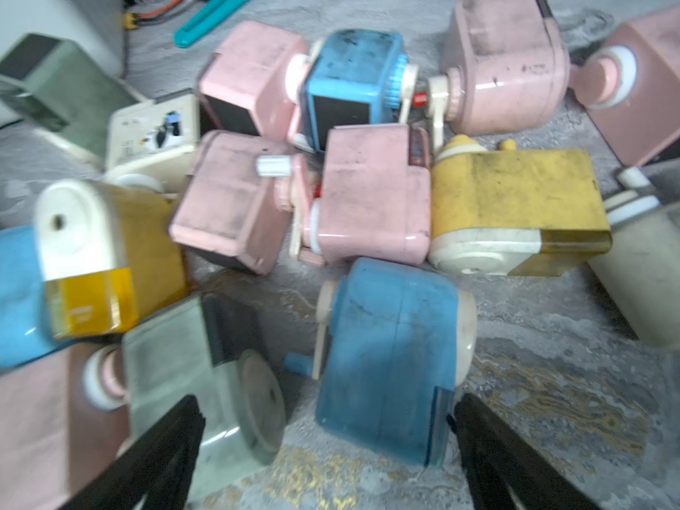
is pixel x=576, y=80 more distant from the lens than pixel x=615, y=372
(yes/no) yes
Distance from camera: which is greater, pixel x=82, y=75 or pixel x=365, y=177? pixel x=82, y=75
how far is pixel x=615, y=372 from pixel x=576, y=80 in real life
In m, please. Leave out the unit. 0.182
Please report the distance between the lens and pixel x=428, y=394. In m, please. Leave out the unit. 0.123
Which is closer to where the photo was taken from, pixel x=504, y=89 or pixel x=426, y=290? pixel x=426, y=290
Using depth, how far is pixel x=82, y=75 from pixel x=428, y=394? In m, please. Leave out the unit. 0.303
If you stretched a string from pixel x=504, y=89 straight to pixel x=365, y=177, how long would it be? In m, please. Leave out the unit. 0.106
